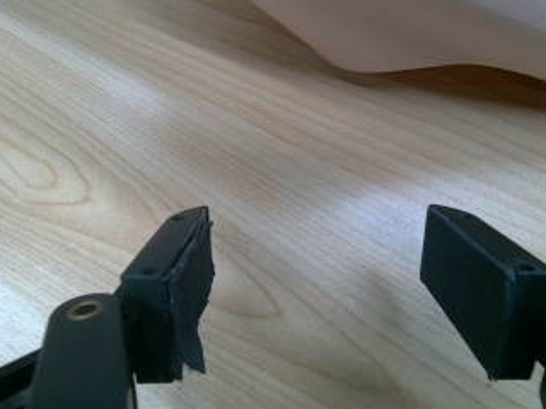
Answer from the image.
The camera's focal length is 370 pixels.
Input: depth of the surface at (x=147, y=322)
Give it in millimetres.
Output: About 67 millimetres.
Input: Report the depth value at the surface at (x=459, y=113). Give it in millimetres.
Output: About 142 millimetres.
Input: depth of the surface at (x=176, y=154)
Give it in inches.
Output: About 5.4 inches.
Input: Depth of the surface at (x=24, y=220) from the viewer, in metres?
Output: About 0.127 metres.
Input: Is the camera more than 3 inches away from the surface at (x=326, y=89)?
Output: Yes.
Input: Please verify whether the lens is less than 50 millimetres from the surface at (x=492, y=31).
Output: No.
